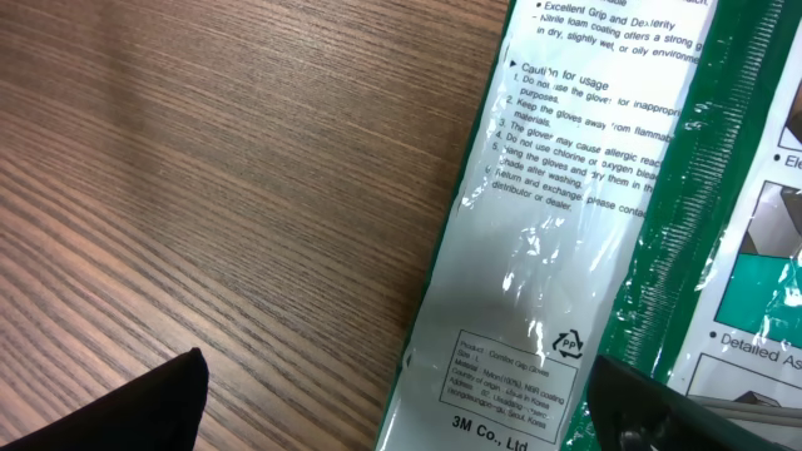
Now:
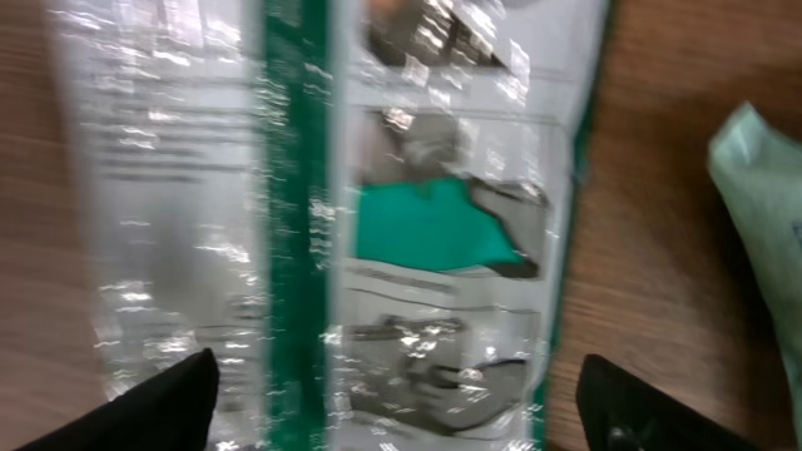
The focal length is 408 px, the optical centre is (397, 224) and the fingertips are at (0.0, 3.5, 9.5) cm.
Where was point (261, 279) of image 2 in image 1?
[596, 320]
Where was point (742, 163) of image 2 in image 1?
out of view
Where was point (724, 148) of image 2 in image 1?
out of view
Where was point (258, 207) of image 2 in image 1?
[623, 247]
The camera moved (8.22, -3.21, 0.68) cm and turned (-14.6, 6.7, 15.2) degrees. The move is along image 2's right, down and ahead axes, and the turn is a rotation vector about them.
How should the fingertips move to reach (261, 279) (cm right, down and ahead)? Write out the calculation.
In image 1: (596, 320)
Lens distortion: small
Corrected for the turn = (596, 320) rotated by (14.6, -6.7, -15.2) degrees = (542, 168)
Shift in x = 542 - 261 = 281 px
Pixels from centre = 542 - 397 = 145 px
Depth = (focal length * move right - pixels from centre * move ahead) / shift = (408 * 8.22 - 145 * 0.68) / 281 = (3353.76 - 98.6) / 281 = 3255.16 / 281 = 11.6 cm
Right of the camera = (x - centre x) * depth / focal length = (261 - 397) * 11.6 / 408 = -3.9 cm
Down from the camera = (y - centre y) * depth / focal length = (279 - 224) * 11.6 / 408 = 1.6 cm
Offset = (right, down, depth) - fingertips = (-3.9, 1.6, 11.6) - (0.0, 3.5, 9.5) = (-3.9, -1.9, 2.1) cm
Between the fingers? no
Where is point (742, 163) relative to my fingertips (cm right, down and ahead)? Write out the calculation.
In image 1: out of view, so can't triangulate
Depth ~ 8.1 cm
Right of the camera = (x - centre x) * depth / focal length = (742 - 397) * 8.1 / 408 = 6.8 cm
Down from the camera = (y - centre y) * depth / focal length = (163 - 224) * 8.1 / 408 = -1.2 cm
Offset = (right, down, depth) - fingertips = (6.8, -1.2, 8.1) - (0.0, 3.5, 9.5) = (6.8, -4.7, -1.4) cm
Between the fingers? no
